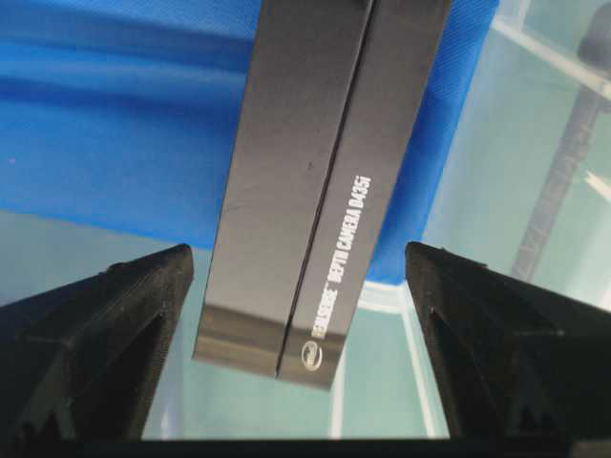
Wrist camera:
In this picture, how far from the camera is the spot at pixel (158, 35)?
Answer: I'd say 25.5 cm.
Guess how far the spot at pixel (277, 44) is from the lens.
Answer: 18.0 cm.
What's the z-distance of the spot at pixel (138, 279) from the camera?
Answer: That's 12.1 cm.
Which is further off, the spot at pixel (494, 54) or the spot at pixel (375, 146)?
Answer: Probably the spot at pixel (494, 54).
